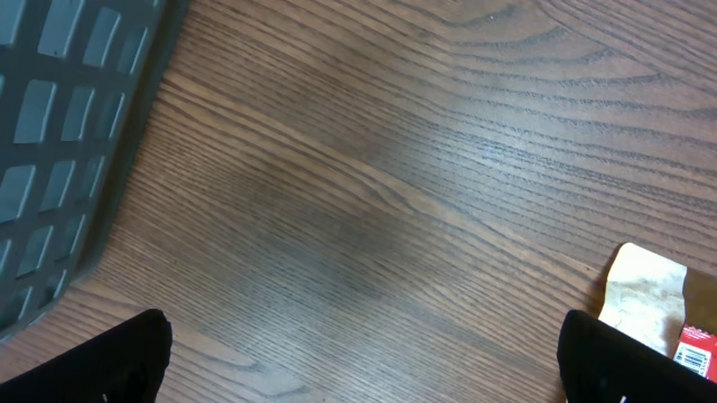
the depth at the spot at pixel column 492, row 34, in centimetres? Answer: 21.6 centimetres
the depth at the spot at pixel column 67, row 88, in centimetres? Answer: 15.3 centimetres
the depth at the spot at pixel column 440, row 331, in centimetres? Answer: 24.5 centimetres
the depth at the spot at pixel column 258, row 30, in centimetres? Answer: 22.6 centimetres
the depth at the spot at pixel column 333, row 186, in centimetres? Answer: 23.7 centimetres
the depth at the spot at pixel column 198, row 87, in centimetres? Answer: 23.5 centimetres
